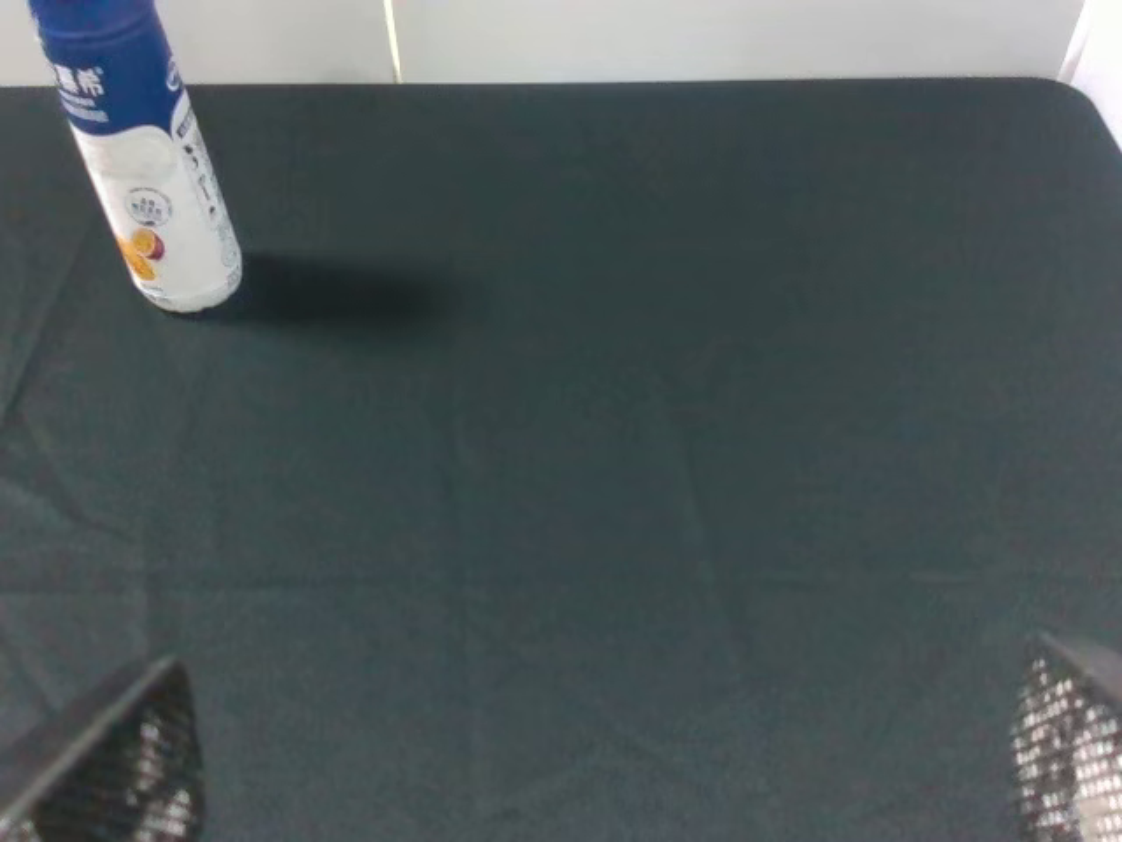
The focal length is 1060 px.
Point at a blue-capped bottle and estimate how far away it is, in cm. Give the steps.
Location: (139, 167)
Endpoints: (87, 166), (197, 126)
Apparent size = sqrt((197 - 87)^2 + (166 - 126)^2) = 117 px
Physical size: about 4.8 cm
Depth = focal length * physical size / apparent size = 1060 * 4.8 / 117 = 43.5 cm
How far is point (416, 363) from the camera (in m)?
0.495
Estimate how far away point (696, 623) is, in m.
0.408
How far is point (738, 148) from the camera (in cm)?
61.2
